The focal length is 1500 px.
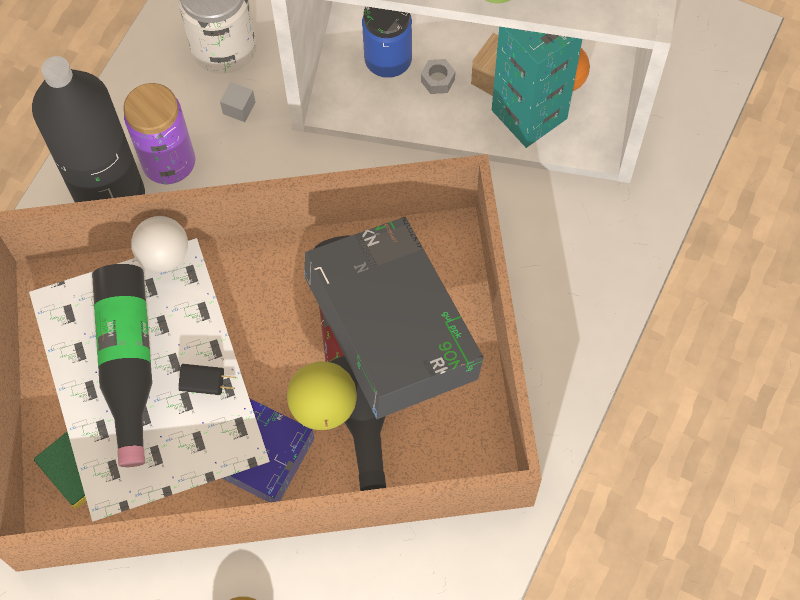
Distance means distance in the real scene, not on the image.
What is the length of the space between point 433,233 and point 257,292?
231 millimetres

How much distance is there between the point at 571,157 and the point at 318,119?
12.82 inches

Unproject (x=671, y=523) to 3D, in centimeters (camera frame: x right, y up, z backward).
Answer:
(43.0, -35.4, -237.1)

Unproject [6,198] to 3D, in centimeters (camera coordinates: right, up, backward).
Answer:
(-68.4, 17.6, -259.9)

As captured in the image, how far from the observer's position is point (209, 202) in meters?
1.77

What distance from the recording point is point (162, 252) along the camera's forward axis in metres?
1.75

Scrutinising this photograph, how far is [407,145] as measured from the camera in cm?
190.8

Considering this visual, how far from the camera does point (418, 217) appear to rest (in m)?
1.87

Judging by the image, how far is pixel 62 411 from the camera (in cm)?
173.8

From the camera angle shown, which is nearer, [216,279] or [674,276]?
[216,279]

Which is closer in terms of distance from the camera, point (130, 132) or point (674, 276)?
point (130, 132)

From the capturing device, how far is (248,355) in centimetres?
180.7

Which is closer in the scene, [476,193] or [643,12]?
[643,12]

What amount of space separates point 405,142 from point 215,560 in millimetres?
575

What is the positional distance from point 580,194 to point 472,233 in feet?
0.48

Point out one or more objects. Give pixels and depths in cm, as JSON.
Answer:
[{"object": "charger", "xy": [202, 379], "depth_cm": 172.4}, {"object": "nut", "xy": [439, 68], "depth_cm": 192.6}]

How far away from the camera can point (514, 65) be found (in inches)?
69.39

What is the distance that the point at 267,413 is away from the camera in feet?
5.71
